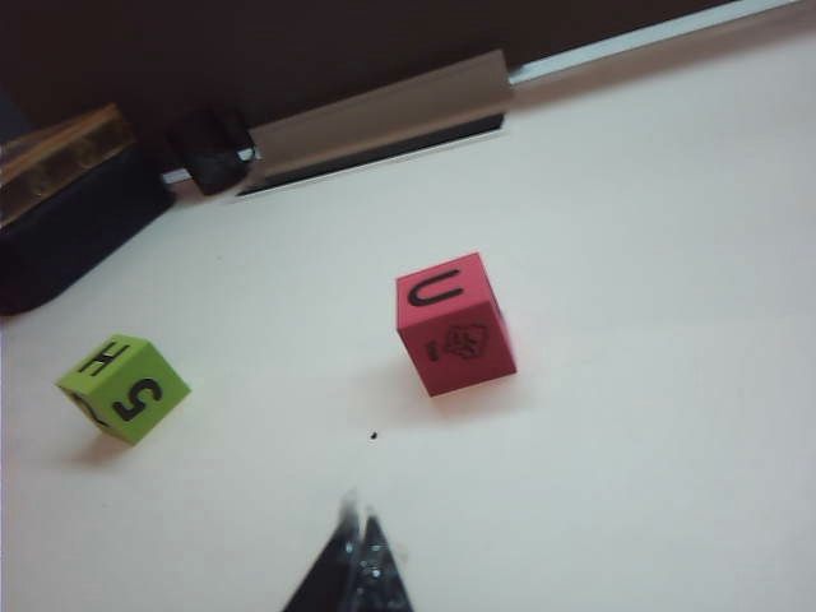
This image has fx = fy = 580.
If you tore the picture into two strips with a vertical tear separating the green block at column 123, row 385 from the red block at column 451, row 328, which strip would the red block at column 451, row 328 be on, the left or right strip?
right

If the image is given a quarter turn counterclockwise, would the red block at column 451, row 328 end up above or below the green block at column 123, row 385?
above

